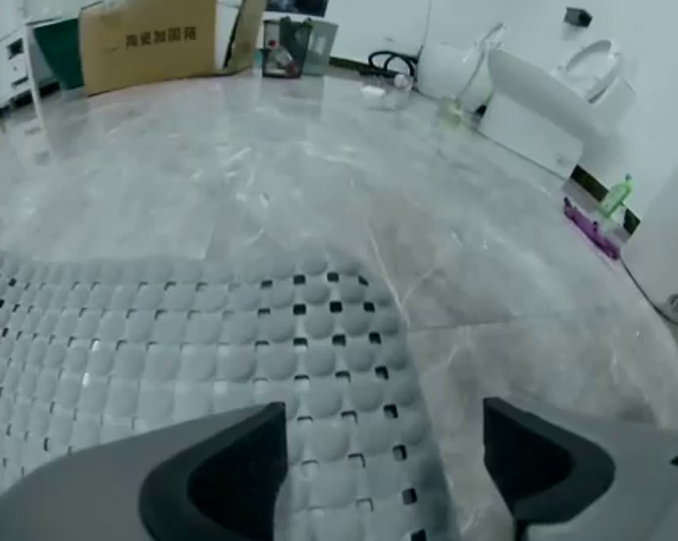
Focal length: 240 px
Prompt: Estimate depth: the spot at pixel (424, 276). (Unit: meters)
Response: 0.245 meters.

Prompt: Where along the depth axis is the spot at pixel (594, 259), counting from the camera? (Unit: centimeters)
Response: 36.7 centimeters.

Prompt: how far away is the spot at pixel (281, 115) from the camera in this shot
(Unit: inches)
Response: 22.2 inches.

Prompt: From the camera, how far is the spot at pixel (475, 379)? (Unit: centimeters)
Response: 16.8 centimeters.

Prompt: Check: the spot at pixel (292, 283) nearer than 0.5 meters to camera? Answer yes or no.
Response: Yes.

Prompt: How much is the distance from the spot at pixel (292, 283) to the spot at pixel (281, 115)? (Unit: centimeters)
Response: 54.7 centimeters.

